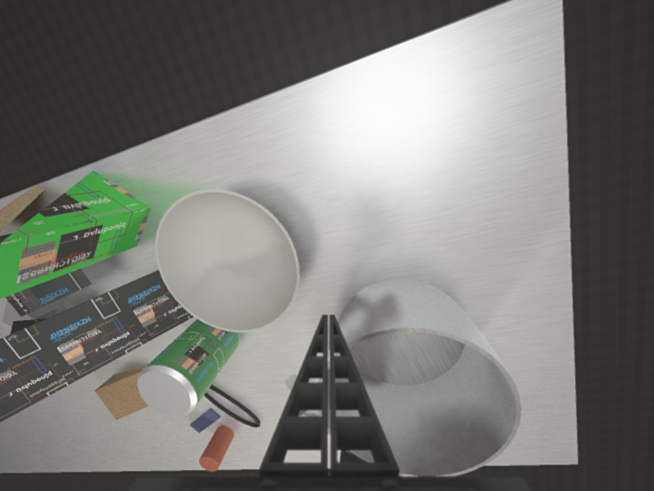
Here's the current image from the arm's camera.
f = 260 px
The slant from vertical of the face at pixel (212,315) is 24°.
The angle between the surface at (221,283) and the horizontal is 38°.
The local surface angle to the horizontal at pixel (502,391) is 89°.
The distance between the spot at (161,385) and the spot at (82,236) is 18 cm.
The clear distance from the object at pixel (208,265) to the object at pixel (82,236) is 5 cm.
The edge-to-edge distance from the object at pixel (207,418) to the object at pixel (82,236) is 30 cm.
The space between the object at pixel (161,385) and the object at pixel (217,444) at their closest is 16 cm.
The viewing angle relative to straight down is 21°.
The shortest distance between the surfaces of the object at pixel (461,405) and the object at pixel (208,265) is 6 cm.
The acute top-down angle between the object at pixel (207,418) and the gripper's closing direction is 45°.
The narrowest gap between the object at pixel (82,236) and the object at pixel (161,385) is 13 cm.
